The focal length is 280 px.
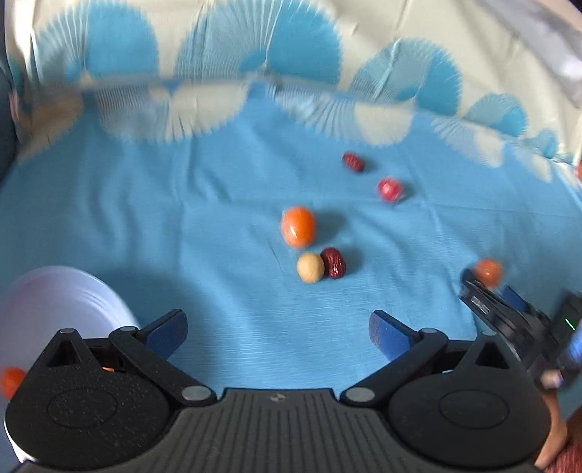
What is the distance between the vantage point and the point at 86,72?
0.304 m

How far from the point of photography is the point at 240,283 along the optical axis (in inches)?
9.88

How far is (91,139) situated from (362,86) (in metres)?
0.461

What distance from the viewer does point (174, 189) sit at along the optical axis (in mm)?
294

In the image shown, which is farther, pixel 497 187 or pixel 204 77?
pixel 497 187

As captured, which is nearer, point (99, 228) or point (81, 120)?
point (99, 228)

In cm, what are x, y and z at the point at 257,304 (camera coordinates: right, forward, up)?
(-3.0, 24.3, -6.0)

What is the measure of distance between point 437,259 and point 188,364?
0.956 feet

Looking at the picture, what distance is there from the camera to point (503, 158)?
485 mm

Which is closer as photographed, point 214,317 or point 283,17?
point 214,317

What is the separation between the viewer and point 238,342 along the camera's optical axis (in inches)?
8.72

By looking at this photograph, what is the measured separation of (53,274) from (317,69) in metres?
0.468

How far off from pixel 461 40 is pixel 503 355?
1.930ft

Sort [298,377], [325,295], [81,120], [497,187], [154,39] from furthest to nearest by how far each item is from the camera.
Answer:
1. [497,187]
2. [81,120]
3. [154,39]
4. [325,295]
5. [298,377]

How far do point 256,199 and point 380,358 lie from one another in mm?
208

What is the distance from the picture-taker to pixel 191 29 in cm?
31.4

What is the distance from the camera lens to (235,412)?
0.052 metres

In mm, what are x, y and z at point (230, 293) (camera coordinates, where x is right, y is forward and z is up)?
(-54, 244, -51)

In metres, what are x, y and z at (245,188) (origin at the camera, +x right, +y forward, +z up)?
(-0.051, 0.310, 0.054)

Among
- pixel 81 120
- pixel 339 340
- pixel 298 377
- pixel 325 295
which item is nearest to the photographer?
pixel 298 377

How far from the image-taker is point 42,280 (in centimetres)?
18.5

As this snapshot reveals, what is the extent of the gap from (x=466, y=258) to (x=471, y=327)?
9.5 centimetres

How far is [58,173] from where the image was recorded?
276 millimetres
